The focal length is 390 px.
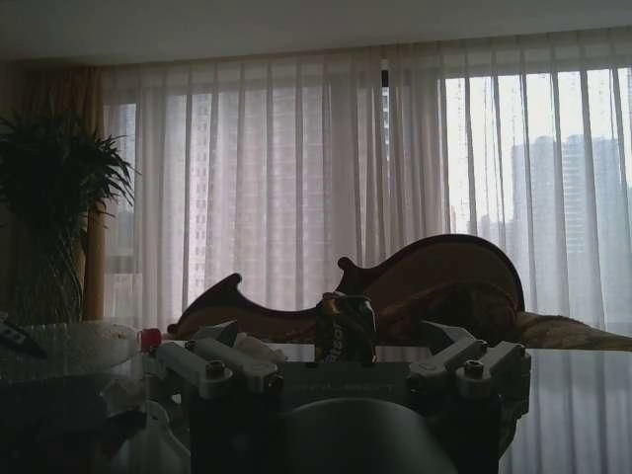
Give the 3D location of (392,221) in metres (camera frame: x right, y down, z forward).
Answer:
(0.489, -0.111, 2.365)

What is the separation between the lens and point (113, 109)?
2.66m

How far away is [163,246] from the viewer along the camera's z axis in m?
2.53

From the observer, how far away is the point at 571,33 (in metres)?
2.31

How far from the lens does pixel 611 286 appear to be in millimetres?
2179

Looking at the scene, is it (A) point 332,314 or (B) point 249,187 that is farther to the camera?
(B) point 249,187

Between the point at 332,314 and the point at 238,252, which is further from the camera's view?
the point at 238,252

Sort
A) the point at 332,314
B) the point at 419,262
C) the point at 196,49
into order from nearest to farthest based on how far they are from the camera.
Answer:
the point at 332,314, the point at 419,262, the point at 196,49

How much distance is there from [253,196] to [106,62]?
1.26m

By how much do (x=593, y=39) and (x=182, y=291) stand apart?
9.746ft

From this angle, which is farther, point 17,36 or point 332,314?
point 17,36

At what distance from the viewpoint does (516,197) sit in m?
2.29

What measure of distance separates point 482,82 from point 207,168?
5.963 ft

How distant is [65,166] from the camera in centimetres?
179.8

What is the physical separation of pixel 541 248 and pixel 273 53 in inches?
78.74

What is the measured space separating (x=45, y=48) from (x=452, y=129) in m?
2.47

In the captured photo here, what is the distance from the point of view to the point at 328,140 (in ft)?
8.02

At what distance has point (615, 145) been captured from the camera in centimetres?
224.2

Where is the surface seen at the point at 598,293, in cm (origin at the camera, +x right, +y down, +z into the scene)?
(163.1, 30.7, 218.0)

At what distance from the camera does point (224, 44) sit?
7.358 ft

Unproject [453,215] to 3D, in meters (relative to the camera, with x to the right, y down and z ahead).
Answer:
(0.855, -0.146, 2.334)

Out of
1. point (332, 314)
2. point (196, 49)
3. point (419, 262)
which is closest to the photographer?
point (332, 314)

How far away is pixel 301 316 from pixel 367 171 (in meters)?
1.07
